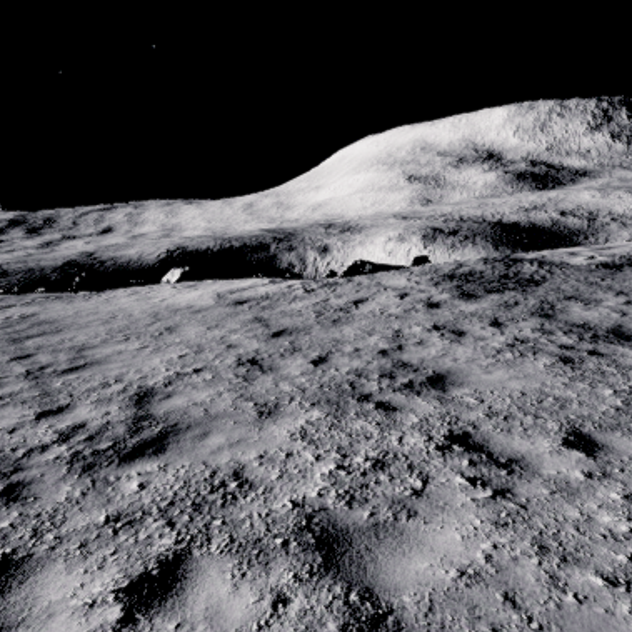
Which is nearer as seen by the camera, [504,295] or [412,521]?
[412,521]

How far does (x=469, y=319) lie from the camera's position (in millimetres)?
11577

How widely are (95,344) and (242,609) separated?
892 centimetres

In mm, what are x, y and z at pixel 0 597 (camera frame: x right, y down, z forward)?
(-1836, 1650, 2737)

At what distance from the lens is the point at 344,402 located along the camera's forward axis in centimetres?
662

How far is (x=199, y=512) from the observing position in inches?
150

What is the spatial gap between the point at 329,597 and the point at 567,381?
5.60 meters

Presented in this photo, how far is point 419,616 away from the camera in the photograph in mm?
2772

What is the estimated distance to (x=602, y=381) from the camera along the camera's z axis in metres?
7.50

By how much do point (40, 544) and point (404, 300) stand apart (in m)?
11.6

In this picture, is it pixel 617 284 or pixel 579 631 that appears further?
pixel 617 284

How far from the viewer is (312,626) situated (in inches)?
104

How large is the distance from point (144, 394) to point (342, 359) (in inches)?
129

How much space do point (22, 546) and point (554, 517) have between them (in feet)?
12.1

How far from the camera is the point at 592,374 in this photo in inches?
307

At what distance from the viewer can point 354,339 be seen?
10214mm

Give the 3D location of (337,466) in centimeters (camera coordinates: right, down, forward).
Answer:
(16, 135, 470)

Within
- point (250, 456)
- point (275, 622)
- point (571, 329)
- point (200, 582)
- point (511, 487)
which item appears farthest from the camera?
point (571, 329)

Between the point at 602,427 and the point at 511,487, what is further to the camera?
the point at 602,427

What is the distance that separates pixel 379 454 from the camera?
195 inches

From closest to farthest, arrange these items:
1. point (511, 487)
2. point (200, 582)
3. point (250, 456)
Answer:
point (200, 582)
point (511, 487)
point (250, 456)

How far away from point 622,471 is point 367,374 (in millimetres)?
3648

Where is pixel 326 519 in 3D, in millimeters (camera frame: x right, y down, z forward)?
(54, 1469, 3755)
